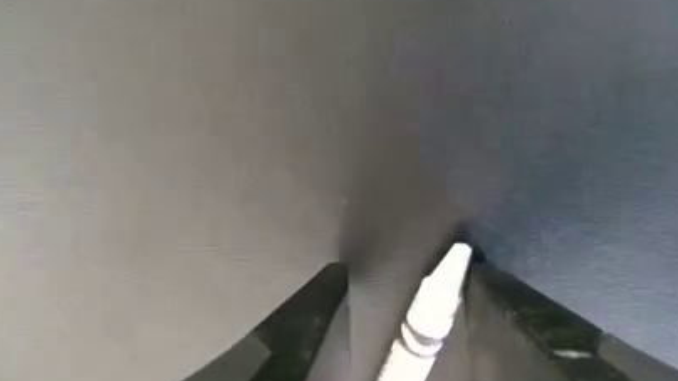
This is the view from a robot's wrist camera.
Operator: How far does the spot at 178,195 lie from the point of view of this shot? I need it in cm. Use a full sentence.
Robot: The distance between the camera and the spot at 178,195 comes out to 11.6 cm.
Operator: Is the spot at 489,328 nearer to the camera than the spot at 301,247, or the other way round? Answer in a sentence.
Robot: Of the spot at 301,247 and the spot at 489,328, the camera is closer to the spot at 489,328.
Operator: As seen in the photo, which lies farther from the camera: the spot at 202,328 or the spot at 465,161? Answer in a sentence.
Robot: Between the spot at 202,328 and the spot at 465,161, the greater distance from the camera belongs to the spot at 202,328.
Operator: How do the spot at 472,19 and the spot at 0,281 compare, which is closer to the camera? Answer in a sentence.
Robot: Looking at the spot at 472,19 and the spot at 0,281, what sits nearer the lens is the spot at 472,19.
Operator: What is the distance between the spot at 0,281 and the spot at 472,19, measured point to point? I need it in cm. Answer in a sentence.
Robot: The segment joining the spot at 0,281 and the spot at 472,19 has a length of 13.0 cm.
